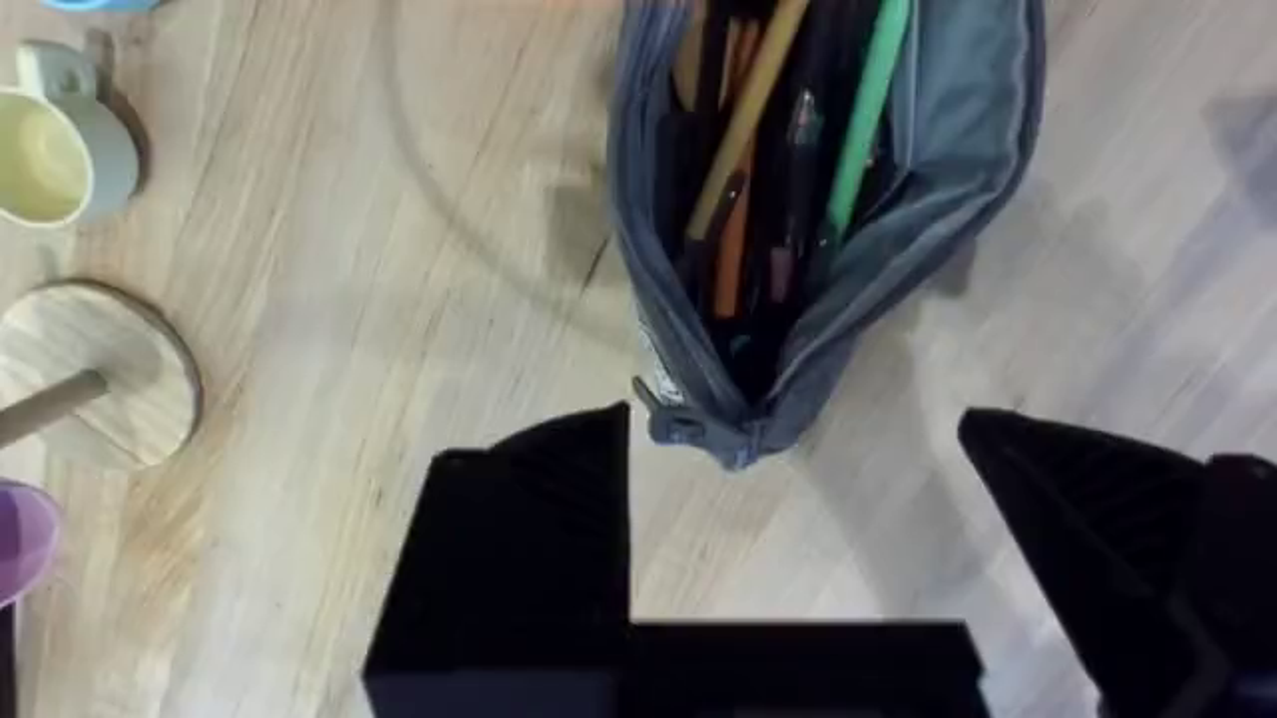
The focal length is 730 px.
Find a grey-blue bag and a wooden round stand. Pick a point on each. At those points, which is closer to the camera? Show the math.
Grey-blue bag: pixel (839, 300), depth ≈ 25.3 cm
Wooden round stand: pixel (98, 369), depth ≈ 36.0 cm
Compare the depths: 25.3 < 36.0
Closer to the camera: grey-blue bag
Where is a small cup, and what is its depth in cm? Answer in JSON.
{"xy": [50, 162], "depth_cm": 31.8}
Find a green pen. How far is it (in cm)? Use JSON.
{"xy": [870, 100], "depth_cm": 25.3}
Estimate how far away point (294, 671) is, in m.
0.438
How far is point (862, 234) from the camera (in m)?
0.262
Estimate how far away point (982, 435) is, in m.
0.189
